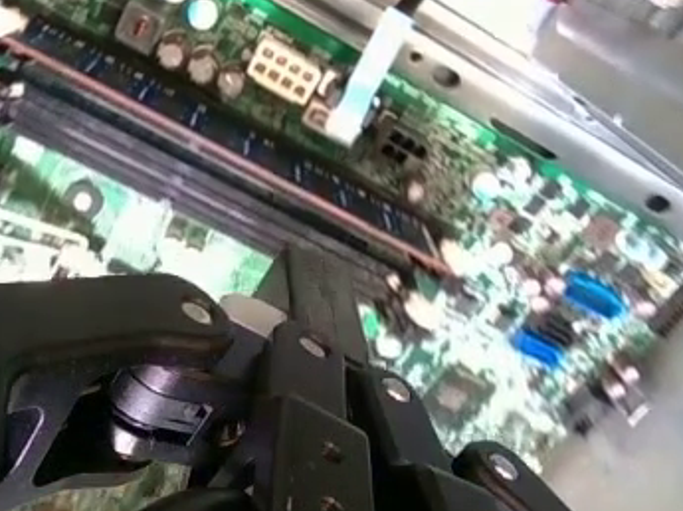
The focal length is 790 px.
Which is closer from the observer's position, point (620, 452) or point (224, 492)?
point (224, 492)

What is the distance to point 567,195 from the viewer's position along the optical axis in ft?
0.843

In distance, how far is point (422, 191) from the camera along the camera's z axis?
0.788 ft

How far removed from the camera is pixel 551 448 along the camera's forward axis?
301mm

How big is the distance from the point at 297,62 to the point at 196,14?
30mm

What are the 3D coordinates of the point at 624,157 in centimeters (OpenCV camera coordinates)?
(9.0, -3.1, 26.4)

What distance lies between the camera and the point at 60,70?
7.73 inches

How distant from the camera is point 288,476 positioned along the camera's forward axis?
0.269ft

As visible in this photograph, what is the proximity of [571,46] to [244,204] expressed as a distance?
0.336 feet

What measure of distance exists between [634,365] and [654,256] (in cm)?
4.2

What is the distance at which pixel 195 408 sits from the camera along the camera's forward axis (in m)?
0.107

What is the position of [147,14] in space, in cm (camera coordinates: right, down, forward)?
(-5.3, -6.5, 21.6)

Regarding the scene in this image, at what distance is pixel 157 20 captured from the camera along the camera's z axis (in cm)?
21.6

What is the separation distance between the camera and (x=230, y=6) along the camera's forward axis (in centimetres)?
22.2

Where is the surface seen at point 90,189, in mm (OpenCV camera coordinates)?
(-79, -21, 241)

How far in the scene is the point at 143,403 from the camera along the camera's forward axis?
0.103 meters

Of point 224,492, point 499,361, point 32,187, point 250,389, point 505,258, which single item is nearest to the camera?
point 224,492

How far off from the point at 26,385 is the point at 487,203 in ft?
0.630

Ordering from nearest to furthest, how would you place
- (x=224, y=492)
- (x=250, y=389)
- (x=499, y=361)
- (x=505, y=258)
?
(x=224, y=492), (x=250, y=389), (x=505, y=258), (x=499, y=361)

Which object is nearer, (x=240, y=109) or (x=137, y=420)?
(x=137, y=420)

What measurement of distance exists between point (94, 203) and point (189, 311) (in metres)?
0.145

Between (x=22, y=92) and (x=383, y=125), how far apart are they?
0.345 feet

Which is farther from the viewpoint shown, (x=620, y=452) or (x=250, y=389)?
(x=620, y=452)
